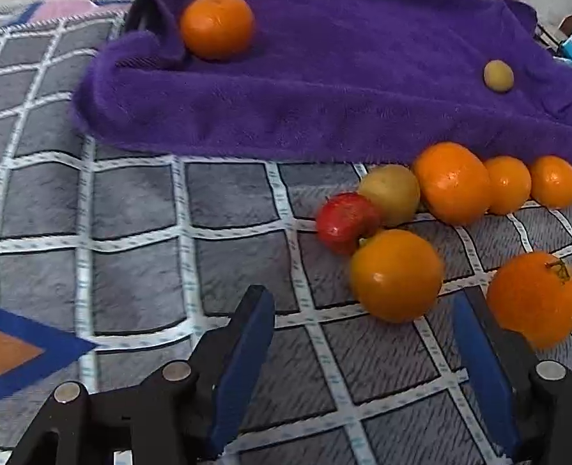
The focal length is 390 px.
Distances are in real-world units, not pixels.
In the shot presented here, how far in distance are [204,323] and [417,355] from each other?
76 millimetres

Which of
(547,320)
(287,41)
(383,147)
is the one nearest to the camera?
(547,320)

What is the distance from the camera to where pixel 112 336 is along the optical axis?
0.118 meters

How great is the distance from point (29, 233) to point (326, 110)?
0.131m

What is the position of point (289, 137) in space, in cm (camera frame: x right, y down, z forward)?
(0.1, -4.0, 16.4)

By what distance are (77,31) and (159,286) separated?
0.177 meters

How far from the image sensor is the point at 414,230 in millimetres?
169

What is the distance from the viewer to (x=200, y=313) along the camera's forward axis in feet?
0.419

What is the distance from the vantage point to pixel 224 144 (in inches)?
6.43

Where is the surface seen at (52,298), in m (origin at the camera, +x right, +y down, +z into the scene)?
(-0.083, 0.024, 0.119)

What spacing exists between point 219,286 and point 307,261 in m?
0.035

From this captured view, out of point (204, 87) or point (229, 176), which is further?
point (229, 176)

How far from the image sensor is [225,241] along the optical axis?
14.7 centimetres

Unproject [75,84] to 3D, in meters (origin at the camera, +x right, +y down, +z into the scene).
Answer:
(-0.110, -0.069, 0.168)

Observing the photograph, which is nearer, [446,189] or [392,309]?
[392,309]

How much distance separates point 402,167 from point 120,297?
0.402ft

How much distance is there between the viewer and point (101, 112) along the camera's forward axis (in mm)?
144

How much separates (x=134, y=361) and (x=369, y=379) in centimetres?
7.8

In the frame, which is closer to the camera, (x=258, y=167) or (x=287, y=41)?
(x=258, y=167)

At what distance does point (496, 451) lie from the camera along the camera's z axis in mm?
112

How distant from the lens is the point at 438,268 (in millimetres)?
130

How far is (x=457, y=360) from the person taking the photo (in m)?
0.135

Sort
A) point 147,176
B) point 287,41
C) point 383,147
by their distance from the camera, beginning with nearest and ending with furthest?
point 147,176
point 383,147
point 287,41
